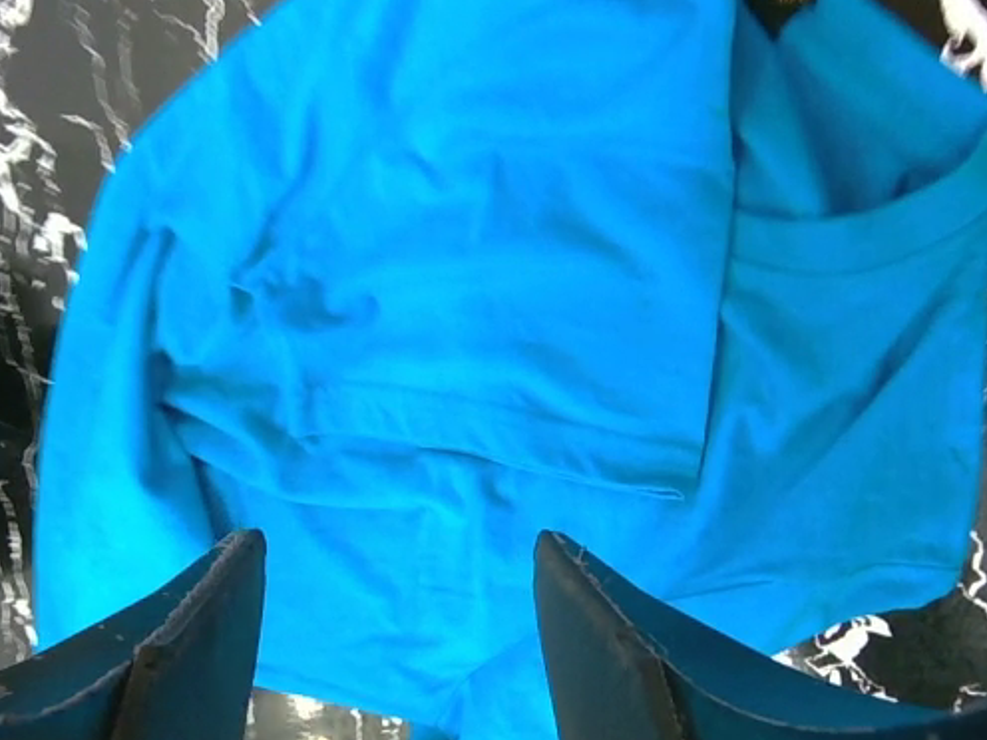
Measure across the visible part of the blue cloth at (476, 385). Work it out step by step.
Actual size ≈ 36.3 cm
Edges: (54, 385), (982, 385)
Size in pixels = 982 − 54 = 928 px
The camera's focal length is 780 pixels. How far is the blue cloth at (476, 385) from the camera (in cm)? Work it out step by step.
Depth = focal length × actual size ÷ size in pixels = 780 × 36.3 ÷ 928 = 30.5 cm
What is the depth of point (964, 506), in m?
0.232
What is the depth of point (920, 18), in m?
0.229
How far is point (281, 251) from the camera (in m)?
0.307
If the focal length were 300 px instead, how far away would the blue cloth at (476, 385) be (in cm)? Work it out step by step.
Depth = focal length × actual size ÷ size in pixels = 300 × 36.3 ÷ 928 = 11.7 cm
